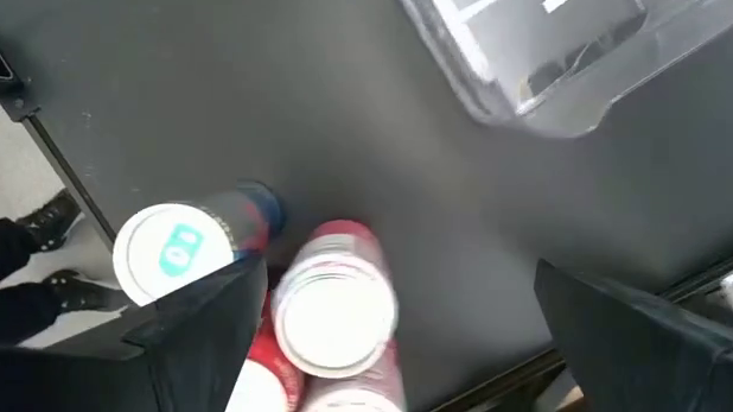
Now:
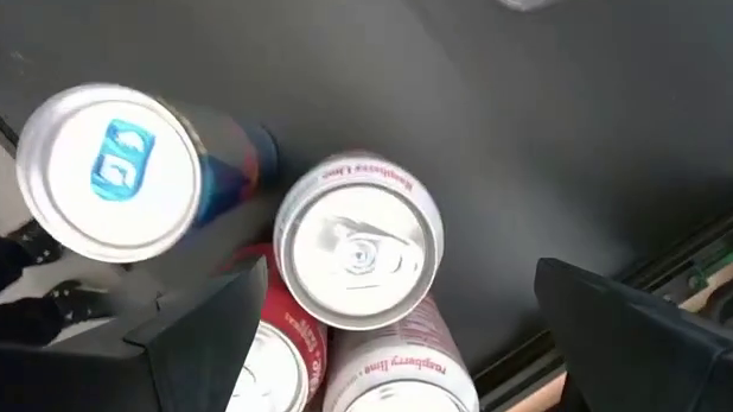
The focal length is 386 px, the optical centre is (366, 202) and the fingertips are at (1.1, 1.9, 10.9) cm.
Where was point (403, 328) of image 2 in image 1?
[361, 375]
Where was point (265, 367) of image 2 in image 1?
[255, 394]
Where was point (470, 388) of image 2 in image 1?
out of view
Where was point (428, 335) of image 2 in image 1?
[380, 382]
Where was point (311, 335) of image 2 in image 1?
[291, 376]
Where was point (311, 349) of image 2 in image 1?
[290, 385]
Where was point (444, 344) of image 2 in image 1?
[391, 391]
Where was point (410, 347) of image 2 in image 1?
[364, 392]
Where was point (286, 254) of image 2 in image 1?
[280, 319]
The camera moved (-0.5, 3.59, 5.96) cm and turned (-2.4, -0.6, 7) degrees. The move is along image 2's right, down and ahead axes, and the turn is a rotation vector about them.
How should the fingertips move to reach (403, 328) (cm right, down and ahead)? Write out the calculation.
Same point in image 1: (361, 375)
Lens distortion: small
With the camera's turn undone = (361, 375) rotated by (2.4, 0.6, -7) degrees = (385, 355)
Shift in y = 355 - 328 = 27 px
Pixels from centre = 355 - 202 = 153 px
Depth = (focal length * move down - pixels from centre * move ahead) / shift = (386 * 3.59 - 153 * 5.96) / 27 = (1385.74 - 911.88) / 27 = 473.86 / 27 = 17.6 cm
Right of the camera = (x - centre x) * depth / focal length = (403 - 366) * 17.6 / 386 = 1.7 cm
Down from the camera = (y - centre y) * depth / focal length = (328 - 202) * 17.6 / 386 = 5.7 cm
From the fingertips = (right, down, depth) - fingertips = (1.7, 5.7, 17.6) - (1.1, 1.9, 10.9) = (0.6, 3.8, 6.7) cm
Is that point where the fingertips would close? no
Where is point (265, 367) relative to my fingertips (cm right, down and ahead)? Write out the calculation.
Same point in image 1: (255, 394)
Lens distortion: small
With the camera's turn undone = (255, 394) rotated by (2.4, 0.6, -7) degrees = (284, 385)
Shift in x = 284 - 265 = 19 px
Pixels from centre = 284 - 366 = -82 px
Depth = (focal length * move right - pixels from centre * move ahead) / shift = (386 * (-0.5) - (-82) * 5.96) / 19 = (-193 - (-488.72)) / 19 = 295.72 / 19 = 15.6 cm
Right of the camera = (x - centre x) * depth / focal length = (265 - 366) * 15.6 / 386 = -4.1 cm
Down from the camera = (y - centre y) * depth / focal length = (367 - 202) * 15.6 / 386 = 6.7 cm
From the fingertips = (right, down, depth) - fingertips = (-4.1, 6.7, 15.6) - (1.1, 1.9, 10.9) = (-5.2, 4.8, 4.7) cm
Is that point where the fingertips would close? no
